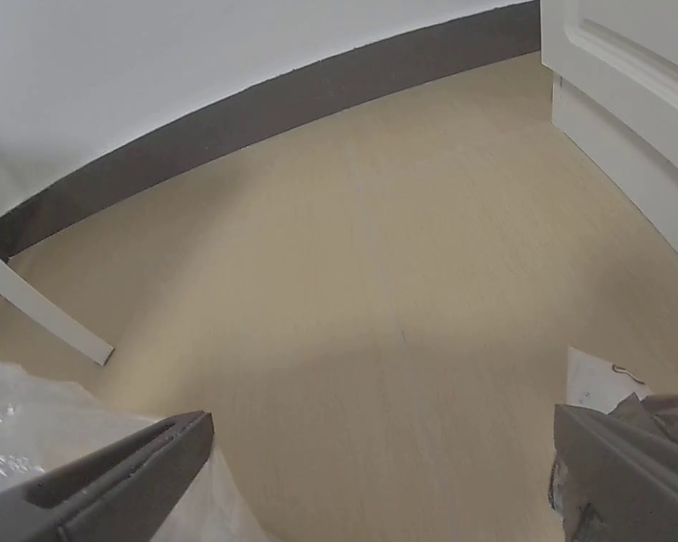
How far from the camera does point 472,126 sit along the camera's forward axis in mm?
455

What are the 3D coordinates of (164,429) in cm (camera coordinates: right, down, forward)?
(-4.2, 3.8, 8.4)

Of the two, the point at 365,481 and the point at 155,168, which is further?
the point at 155,168

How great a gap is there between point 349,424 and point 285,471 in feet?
0.211

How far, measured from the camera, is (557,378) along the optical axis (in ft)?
0.821

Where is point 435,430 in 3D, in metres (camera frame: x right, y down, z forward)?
(0.069, 0.120, 0.263)

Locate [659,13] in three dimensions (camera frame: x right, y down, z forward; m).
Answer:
(0.215, -0.170, 0.159)

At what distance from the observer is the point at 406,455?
260mm

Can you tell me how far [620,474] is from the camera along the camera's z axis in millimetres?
60

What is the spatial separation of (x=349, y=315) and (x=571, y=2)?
361 millimetres

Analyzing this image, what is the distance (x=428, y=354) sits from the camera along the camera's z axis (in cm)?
30.0

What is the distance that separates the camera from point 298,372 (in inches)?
13.04

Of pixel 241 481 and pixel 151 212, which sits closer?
pixel 241 481

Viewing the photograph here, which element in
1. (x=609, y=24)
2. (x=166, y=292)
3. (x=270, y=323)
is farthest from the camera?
(x=166, y=292)

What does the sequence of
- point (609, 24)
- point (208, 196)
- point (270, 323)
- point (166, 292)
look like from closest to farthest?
point (609, 24) < point (270, 323) < point (166, 292) < point (208, 196)

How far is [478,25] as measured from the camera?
48.5cm

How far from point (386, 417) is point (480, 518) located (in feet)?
0.331

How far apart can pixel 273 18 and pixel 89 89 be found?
316 mm

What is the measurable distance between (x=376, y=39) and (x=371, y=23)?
0.085 feet

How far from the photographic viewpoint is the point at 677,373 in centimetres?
21.1

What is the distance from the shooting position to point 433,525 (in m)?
0.225

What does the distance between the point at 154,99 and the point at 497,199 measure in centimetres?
52.8
